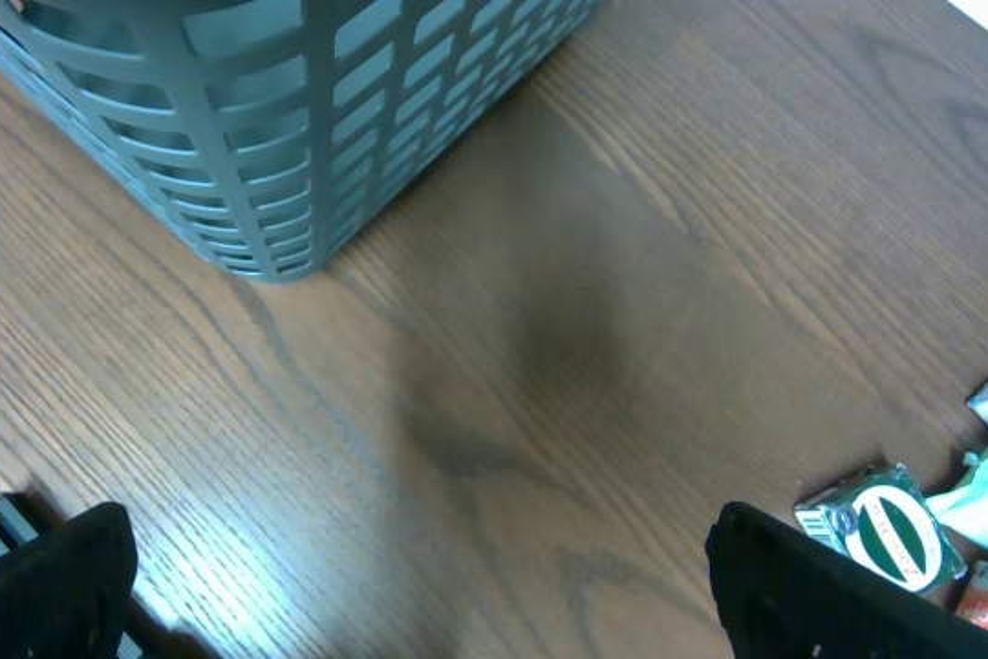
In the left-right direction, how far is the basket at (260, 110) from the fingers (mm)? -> left 44 mm
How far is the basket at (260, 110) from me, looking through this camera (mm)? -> 168 mm
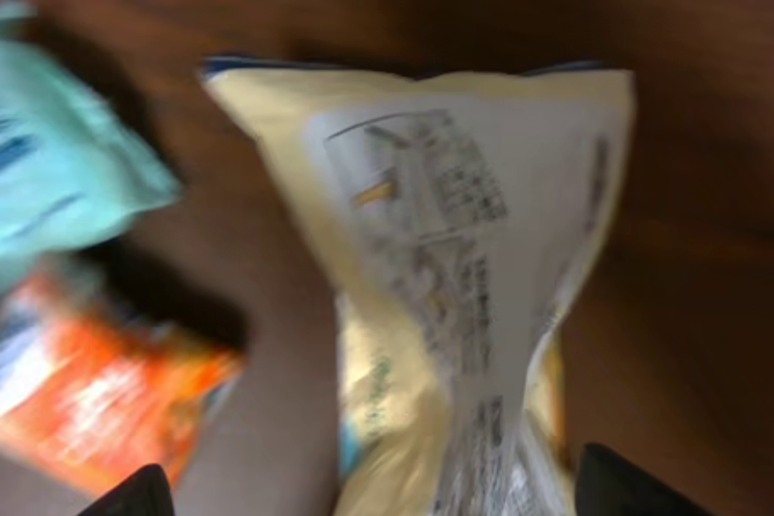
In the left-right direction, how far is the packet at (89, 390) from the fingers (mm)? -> left 72 mm
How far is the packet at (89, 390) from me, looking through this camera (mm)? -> 147 mm
